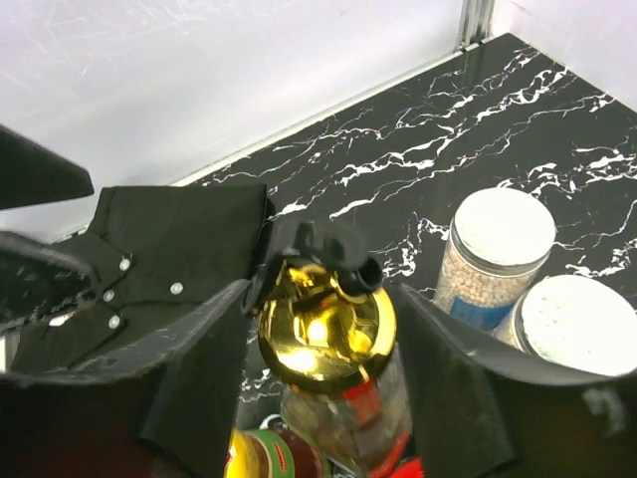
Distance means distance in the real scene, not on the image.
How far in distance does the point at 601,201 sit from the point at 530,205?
0.229 m

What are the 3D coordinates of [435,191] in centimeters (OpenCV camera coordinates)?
(12.5, -5.7, 43.1)

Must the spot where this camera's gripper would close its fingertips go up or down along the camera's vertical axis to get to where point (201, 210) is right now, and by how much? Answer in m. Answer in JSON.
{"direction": "up", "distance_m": 0.056}

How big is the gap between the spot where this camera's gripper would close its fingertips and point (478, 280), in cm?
13.2

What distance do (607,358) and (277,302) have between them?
0.173m

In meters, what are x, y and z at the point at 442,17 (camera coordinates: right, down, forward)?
(0.174, -0.328, 0.560)

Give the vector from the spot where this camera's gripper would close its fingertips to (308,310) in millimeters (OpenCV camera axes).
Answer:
(-2, -2, -47)

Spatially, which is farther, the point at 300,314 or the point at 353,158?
the point at 353,158

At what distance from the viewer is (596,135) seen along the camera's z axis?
43.9 centimetres

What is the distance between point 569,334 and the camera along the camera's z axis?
0.192 metres

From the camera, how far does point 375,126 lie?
497 millimetres

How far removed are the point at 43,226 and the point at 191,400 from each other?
1.813 feet

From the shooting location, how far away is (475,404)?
6.3 centimetres

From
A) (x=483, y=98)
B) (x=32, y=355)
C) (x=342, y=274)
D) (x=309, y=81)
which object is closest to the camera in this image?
(x=342, y=274)

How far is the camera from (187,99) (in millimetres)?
481

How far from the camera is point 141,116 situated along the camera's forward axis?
0.470 m

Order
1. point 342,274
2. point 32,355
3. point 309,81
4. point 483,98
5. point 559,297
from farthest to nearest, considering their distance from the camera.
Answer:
1. point 309,81
2. point 483,98
3. point 32,355
4. point 559,297
5. point 342,274

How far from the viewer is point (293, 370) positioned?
0.316 feet

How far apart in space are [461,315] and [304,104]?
0.395 meters

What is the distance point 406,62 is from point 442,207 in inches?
11.45

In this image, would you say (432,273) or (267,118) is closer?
(432,273)

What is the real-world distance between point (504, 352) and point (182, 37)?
46.6cm

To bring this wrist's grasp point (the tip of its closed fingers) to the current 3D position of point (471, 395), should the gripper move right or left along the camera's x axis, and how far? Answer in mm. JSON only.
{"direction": "right", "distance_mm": 27}

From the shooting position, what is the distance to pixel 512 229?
22.7 centimetres

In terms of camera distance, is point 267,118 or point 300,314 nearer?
point 300,314

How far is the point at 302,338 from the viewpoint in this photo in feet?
0.329

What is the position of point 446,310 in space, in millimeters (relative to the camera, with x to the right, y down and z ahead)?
(97, 52, 304)
